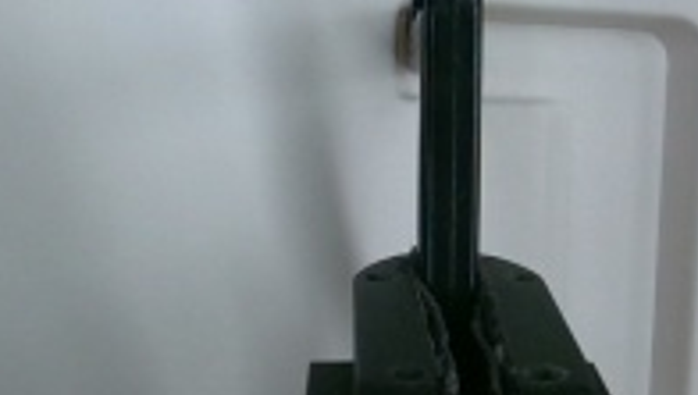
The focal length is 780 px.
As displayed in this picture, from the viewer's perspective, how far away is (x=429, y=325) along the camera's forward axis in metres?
0.092

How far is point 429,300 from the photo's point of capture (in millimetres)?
97

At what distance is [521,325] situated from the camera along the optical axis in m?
0.088

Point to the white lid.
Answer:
[162, 211]

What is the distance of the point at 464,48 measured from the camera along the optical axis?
9.5 centimetres

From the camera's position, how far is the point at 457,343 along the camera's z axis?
0.323ft

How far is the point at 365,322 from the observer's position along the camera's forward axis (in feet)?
0.296
